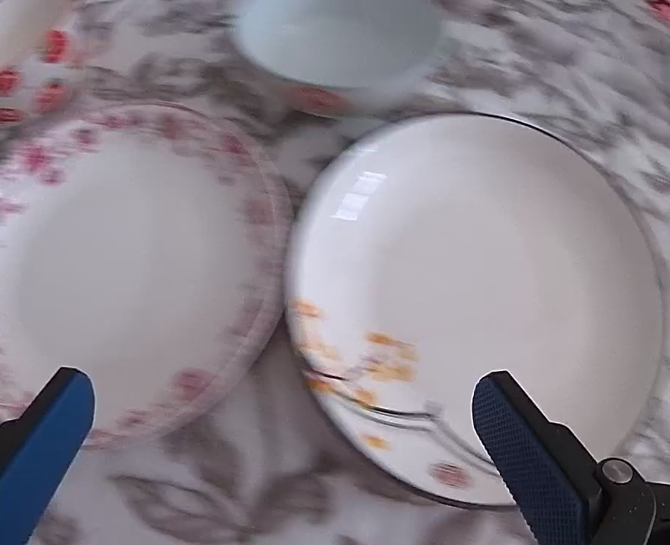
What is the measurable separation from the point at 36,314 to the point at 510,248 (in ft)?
0.785

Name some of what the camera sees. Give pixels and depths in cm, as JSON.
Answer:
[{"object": "black-rimmed plate", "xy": [480, 287], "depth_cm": 20.9}, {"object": "floral tablecloth", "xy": [242, 525], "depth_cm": 16.2}, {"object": "pale blue bowl", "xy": [339, 42], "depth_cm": 24.6}, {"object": "flowered plate", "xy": [123, 265], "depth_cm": 20.4}]

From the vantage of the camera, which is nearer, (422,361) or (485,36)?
(422,361)

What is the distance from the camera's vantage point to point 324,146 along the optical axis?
0.241 meters

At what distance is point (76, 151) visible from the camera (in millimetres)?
222

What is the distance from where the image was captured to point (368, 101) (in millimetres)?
206

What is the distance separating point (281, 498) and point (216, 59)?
26.1 centimetres

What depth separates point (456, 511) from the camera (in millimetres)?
167

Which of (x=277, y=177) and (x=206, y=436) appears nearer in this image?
(x=206, y=436)

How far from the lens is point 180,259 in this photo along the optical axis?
0.677 feet

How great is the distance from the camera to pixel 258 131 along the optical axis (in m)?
0.244

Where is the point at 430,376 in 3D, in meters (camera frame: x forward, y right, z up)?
(0.190, 0.041, -0.045)

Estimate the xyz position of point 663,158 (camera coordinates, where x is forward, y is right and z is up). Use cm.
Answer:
(25.0, 23.2, 7.2)

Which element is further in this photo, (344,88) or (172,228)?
(172,228)

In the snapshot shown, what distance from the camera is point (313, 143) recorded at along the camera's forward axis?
242 millimetres

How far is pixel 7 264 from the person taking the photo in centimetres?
19.9

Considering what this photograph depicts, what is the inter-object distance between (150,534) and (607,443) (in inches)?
7.55

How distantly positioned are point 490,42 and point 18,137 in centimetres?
33.9
